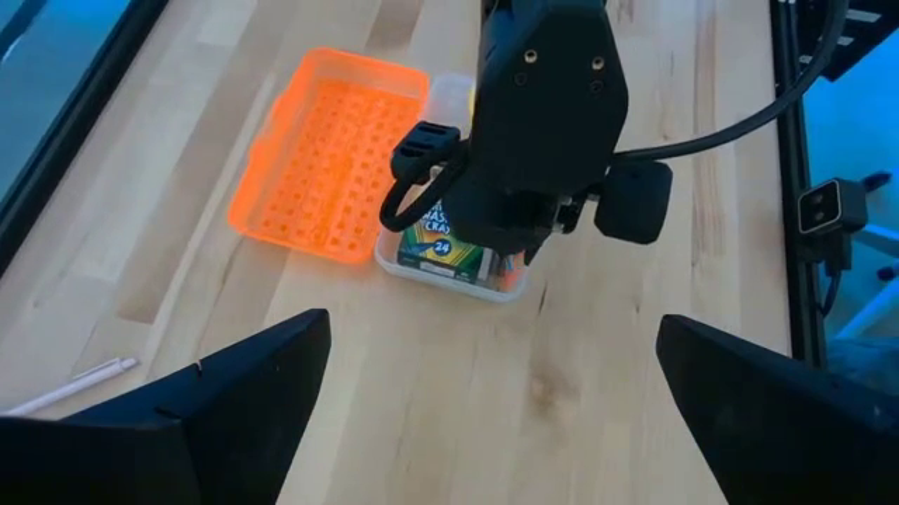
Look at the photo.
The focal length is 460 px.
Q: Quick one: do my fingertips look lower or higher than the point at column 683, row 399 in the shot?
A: higher
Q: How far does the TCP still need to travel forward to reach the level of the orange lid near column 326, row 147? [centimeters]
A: 37.3 cm
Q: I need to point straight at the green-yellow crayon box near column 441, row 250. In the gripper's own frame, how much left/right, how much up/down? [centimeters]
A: 2.1 cm to the left, 7.1 cm down
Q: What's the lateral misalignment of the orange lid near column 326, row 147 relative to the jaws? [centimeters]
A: 14.0 cm to the left
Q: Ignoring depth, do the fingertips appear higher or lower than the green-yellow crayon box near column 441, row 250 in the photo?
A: lower
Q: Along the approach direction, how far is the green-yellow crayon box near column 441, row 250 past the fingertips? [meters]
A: 0.268 m
